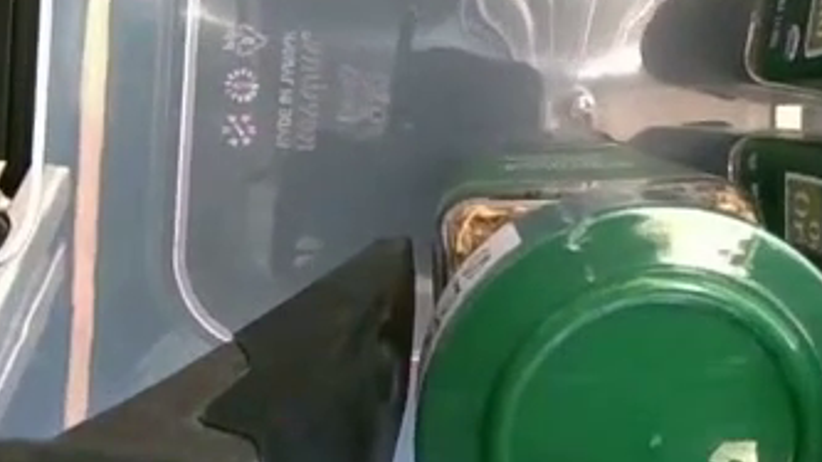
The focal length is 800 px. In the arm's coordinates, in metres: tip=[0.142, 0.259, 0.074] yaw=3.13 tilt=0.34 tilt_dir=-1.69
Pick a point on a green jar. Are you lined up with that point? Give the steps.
Green jar: at (638, 411)
Going straight down, the gripper lands at: (593, 273)
Gap right in the image ~ -0.001 m
Gap up in the image ~ -0.006 m
Image right, in the arm's axes = (cos(yaw), sin(yaw)) = (cos(3.13), sin(3.13)) = (-1.000, 0.012)
Image up, in the arm's axes = (-sin(yaw), cos(yaw)) = (-0.012, -1.000)
Move = gap right * image right + gap up * image up = -0.001 * (-1.000, 0.012) + (-0.006) * (-0.012, -1.000) = (0.001, 0.006) m
Target = tip + move = (0.142, 0.259) + (0.001, 0.006) = (0.143, 0.265) m
Distance to move = sqrt(0.001**2 + 0.006**2) = 0.006 m
Lined up (within 0.02 m)? 0.006 < 0.02, so yes
